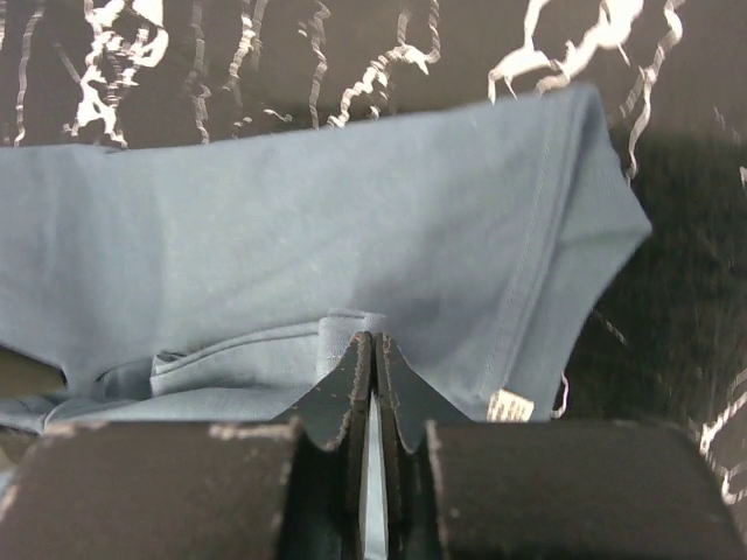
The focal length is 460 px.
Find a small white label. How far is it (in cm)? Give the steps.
Pixel: (507, 407)
Edge pixels: (489, 406), (533, 406)
Span in the image = 533 - 489 = 44 px
Physical span ~ 1.7 cm
Distance = focal length * physical span / span in the image = 460 * 1.7 / 44 = 17.8 cm
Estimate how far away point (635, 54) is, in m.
0.16
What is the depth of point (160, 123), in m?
0.23
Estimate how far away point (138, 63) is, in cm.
23.8
